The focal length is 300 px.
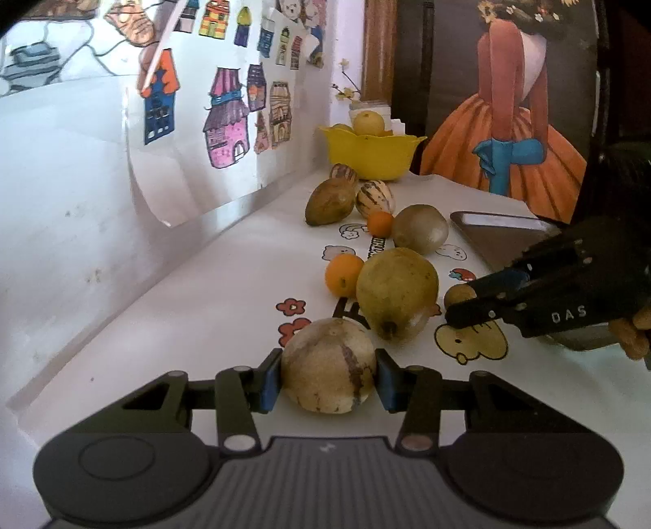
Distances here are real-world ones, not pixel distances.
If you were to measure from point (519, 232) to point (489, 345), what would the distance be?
300 millimetres

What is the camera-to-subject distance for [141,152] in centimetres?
18.4

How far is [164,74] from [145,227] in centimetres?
12.9

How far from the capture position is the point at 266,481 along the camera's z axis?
47 mm

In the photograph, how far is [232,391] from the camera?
0.279 ft

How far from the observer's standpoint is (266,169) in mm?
380

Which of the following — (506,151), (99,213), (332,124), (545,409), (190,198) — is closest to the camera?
(545,409)

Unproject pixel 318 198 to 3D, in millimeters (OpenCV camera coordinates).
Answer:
(-10, -97, 345)

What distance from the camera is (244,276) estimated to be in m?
0.25

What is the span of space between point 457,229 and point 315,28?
1.506 feet

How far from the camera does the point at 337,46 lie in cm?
55.2

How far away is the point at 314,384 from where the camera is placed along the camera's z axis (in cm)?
12.2

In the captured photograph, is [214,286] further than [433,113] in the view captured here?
No

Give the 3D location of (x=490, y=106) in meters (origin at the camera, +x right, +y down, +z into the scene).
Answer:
(0.497, -0.533, 0.703)

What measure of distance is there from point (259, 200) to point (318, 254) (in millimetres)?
152

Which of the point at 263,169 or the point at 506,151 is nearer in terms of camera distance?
the point at 263,169

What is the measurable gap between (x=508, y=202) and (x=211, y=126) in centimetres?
60.4

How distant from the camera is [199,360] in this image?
0.550 feet

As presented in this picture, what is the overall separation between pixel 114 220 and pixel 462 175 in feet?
3.06

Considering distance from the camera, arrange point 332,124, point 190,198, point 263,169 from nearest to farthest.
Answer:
point 190,198, point 263,169, point 332,124

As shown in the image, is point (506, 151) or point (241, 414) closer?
point (241, 414)

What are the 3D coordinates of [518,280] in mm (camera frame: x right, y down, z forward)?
(143, -1, 193)

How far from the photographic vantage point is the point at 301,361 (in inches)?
4.97
